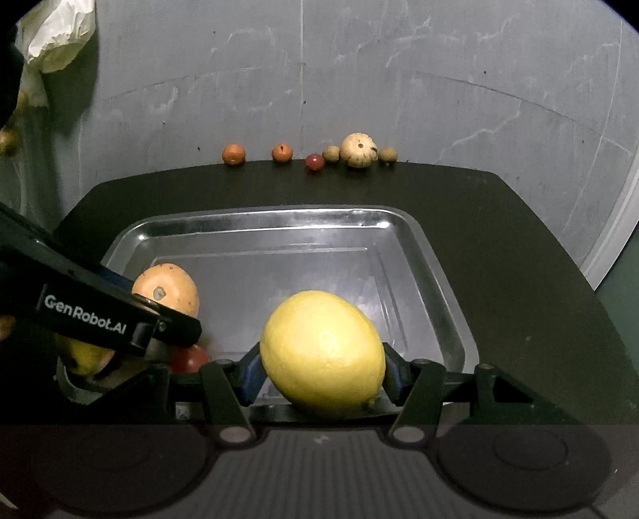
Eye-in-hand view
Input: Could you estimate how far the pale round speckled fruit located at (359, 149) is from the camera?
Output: 36.0cm.
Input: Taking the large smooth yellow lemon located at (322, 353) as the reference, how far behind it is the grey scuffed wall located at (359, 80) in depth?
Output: 22.3cm.
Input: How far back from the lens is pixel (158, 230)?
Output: 27.3cm.
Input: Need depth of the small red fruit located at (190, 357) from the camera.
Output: 16.7cm.
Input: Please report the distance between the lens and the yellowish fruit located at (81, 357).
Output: 13.4cm.
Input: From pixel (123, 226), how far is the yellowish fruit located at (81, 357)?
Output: 21.7cm.
